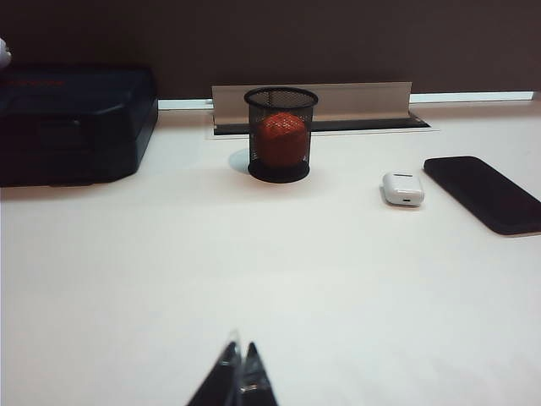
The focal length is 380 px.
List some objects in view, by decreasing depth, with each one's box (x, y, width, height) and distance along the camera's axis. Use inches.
- red ball: [254, 112, 55, 55]; 18.4 in
- black mesh cup: [244, 87, 74, 96]; 18.2 in
- black tool case: [0, 66, 157, 121]; 17.3 in
- black smartphone: [424, 156, 117, 79]; 17.0 in

